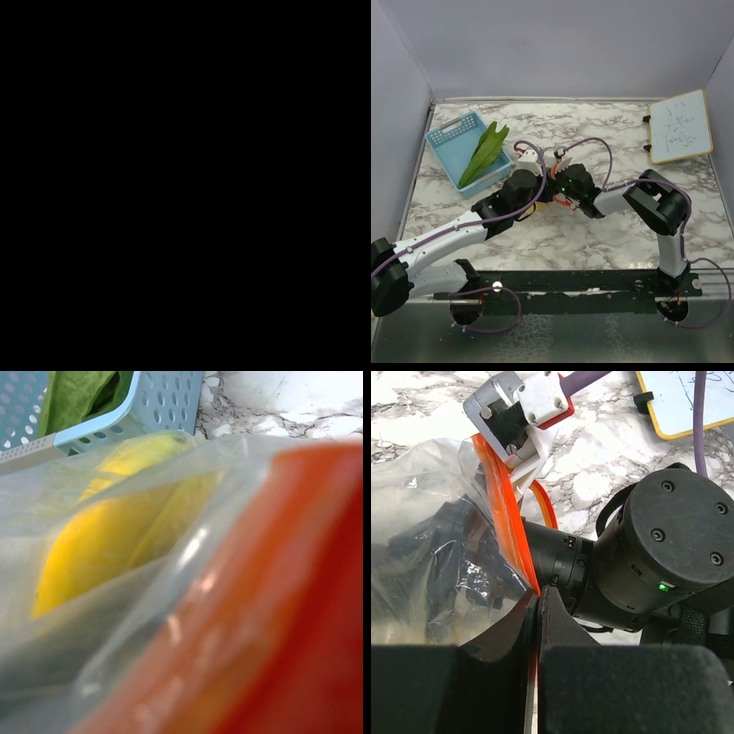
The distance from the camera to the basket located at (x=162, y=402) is 204 millimetres.
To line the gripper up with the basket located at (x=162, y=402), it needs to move 8 millimetres left.
